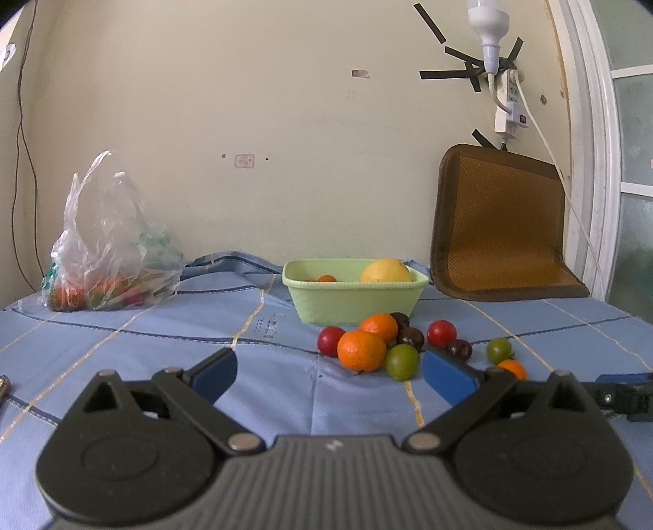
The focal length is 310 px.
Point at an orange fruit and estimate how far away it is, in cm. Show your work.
Pixel: (361, 350)
Edges: (337, 350), (386, 350)
Size in the image = 386 − 337 = 49 px
Physical size ≈ 4.0 cm
Depth = focal length × physical size ÷ size in the image = 310 × 4.0 ÷ 49 = 25.3 cm
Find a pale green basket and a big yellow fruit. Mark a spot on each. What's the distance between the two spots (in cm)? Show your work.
Pale green basket: pixel (345, 301), depth ≈ 32.6 cm
Big yellow fruit: pixel (388, 269), depth ≈ 36.6 cm
Offset in the image plane ≈ 6.4 cm
Depth offset = 36.6 − 32.6 = 4.0 cm
Total distance = √(offset in the image plane² + depth offset²) = √(6.4² + 4.0²) = 7.5 cm
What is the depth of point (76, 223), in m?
0.318
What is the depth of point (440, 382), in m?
0.110
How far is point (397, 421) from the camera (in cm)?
18.8
